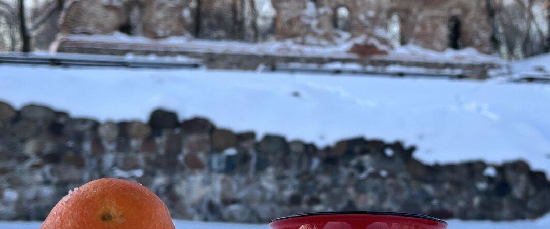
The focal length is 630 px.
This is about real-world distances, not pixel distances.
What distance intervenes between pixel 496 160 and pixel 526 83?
9.46ft

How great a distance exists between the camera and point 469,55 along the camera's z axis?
16.8m

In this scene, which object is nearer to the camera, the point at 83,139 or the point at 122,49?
the point at 83,139

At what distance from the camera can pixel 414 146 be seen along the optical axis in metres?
5.79

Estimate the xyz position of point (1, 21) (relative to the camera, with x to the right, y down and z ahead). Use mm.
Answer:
(-10477, -3610, 25141)

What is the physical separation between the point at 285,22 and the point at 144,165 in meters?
10.8

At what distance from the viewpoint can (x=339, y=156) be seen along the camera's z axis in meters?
5.81

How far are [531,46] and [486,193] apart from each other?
24.5 meters

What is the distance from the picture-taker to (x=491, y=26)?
17.3 metres

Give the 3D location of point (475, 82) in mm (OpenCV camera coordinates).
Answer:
(2552, -400, 7852)

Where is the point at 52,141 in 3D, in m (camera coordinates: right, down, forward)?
(-1.93, 0.23, 5.72)

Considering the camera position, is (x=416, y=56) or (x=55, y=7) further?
(x=55, y=7)

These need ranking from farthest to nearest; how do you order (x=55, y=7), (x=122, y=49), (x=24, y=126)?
(x=55, y=7)
(x=122, y=49)
(x=24, y=126)

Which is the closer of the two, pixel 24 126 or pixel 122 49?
pixel 24 126

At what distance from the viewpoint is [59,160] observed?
18.8 feet

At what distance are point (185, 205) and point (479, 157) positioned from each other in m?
2.70

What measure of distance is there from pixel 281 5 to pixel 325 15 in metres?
1.18

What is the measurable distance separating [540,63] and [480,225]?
1474cm

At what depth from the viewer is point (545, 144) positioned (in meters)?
5.91

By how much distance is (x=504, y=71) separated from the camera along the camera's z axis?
54.9 ft

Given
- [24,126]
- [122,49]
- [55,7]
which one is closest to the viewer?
[24,126]

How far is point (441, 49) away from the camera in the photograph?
54.9 ft

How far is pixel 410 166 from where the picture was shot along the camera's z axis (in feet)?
18.9
